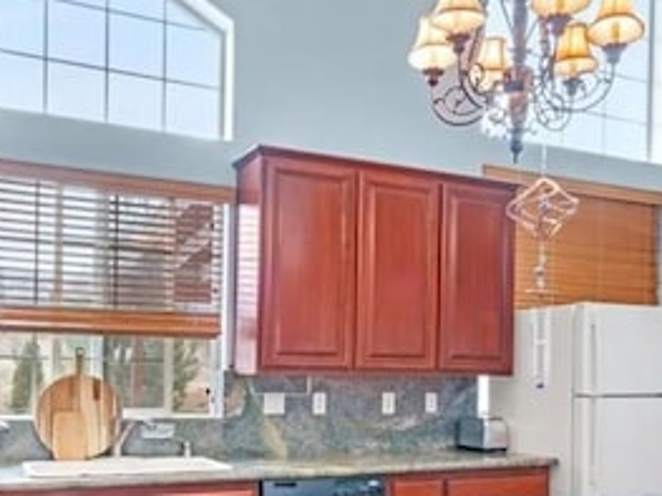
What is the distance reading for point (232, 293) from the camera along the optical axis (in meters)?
4.26

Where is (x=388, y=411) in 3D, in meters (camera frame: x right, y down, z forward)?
(0.31, 0.89, 4.58)

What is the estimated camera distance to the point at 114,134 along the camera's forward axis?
13.5 feet

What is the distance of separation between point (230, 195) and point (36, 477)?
170 cm

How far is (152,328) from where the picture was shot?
405 centimetres

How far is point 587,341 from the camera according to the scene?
4255 mm

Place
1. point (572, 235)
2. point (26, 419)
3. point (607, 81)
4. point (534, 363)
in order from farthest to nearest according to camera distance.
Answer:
1. point (572, 235)
2. point (534, 363)
3. point (26, 419)
4. point (607, 81)

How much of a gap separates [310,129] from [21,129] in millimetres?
1439

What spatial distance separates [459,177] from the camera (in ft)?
14.9

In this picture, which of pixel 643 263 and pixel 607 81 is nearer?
pixel 607 81

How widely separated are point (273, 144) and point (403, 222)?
77cm

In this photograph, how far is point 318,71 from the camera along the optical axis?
183 inches

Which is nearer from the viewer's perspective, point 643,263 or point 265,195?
point 265,195

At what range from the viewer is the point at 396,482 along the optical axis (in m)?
3.85

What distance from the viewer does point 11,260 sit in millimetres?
3837

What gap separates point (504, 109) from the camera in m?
3.02

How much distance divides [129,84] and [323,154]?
1.00 metres

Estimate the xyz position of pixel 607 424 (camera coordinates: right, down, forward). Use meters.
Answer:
(1.39, 0.89, 4.22)

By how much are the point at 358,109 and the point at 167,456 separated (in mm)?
2098

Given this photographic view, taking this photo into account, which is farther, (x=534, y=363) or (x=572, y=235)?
(x=572, y=235)

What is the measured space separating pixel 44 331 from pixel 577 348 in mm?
2573

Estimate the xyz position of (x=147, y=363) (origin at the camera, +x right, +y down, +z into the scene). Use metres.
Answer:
(-0.89, 0.56, 4.10)

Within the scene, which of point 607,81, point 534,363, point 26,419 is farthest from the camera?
point 534,363
